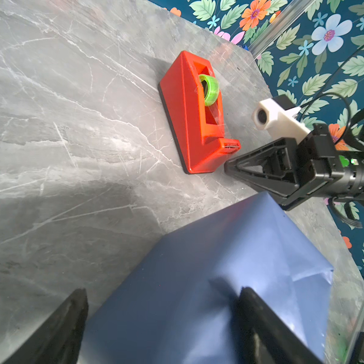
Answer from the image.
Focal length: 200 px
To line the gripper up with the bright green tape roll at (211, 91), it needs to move 0.07 m right.
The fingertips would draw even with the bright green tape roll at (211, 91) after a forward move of 0.24 m.
